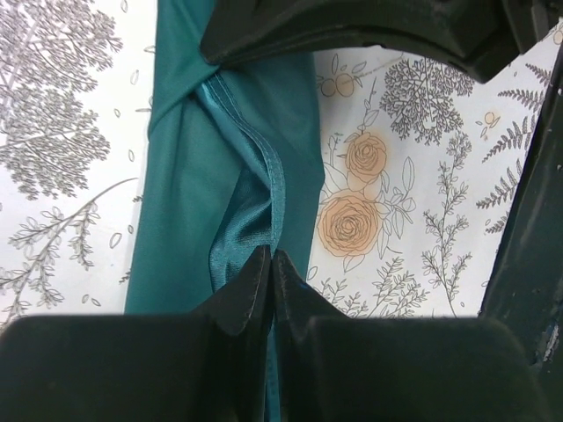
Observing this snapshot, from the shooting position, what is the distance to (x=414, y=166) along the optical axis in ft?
0.691

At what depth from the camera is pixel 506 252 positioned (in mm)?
237

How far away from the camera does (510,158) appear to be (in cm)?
22.7

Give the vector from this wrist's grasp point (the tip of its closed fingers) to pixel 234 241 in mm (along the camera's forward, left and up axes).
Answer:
(4, 16, 6)

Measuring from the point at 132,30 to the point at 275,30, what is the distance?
83 millimetres

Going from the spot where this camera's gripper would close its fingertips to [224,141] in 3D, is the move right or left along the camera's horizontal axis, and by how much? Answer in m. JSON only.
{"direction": "left", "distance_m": 0.024}

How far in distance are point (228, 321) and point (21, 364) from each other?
4.5cm

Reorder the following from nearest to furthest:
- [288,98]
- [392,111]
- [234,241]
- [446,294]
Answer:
[234,241], [288,98], [392,111], [446,294]

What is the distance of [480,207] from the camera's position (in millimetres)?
226

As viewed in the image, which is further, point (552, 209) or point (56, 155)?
point (552, 209)

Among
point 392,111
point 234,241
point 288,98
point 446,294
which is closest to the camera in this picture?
point 234,241

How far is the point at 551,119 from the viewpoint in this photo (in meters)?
0.231

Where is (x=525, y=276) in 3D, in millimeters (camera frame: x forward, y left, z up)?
(244, -180, -45)

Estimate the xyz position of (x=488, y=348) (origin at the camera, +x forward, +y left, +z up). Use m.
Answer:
(0.032, -0.020, -0.012)

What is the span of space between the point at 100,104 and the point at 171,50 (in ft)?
0.142

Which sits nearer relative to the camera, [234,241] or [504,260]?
[234,241]

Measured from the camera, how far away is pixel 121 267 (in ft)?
0.582

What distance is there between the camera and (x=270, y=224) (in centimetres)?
14.9

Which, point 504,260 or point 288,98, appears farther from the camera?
point 504,260

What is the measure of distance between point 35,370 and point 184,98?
158mm

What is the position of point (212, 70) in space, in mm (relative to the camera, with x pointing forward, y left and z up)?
(165, 30, 69)

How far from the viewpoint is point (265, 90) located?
17.1 cm

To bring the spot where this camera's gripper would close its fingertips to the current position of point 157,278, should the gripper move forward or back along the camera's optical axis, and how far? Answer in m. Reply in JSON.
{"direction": "forward", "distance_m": 0.024}

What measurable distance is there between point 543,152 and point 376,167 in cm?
12.8

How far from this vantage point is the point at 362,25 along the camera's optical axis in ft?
0.362

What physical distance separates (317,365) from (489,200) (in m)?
0.241

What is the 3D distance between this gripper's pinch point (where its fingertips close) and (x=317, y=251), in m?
0.059
